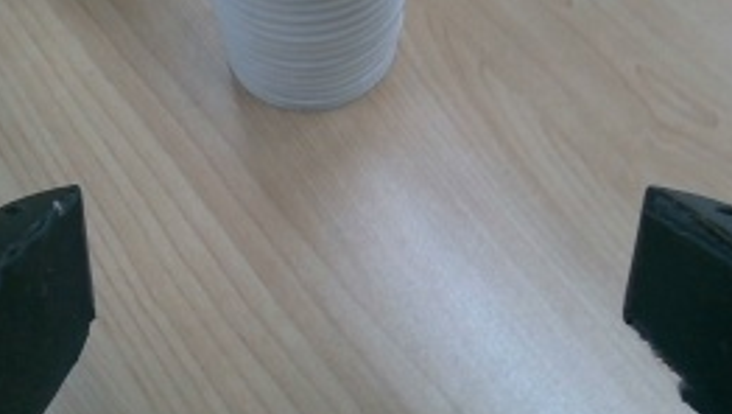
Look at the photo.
Are the camera and pixel 286,334 separated by more than 300 mm?
Options: Yes | No
No
Distance between pixel 372,348 and pixel 286,334 please
Options: 9 mm | 30 mm | 16 mm
30 mm
Is pixel 412,244 in excess of 300 mm from the lens?
Options: No | Yes
No
Checking: how far is pixel 364,200 from my camera right now?
Options: 389 mm | 230 mm
230 mm
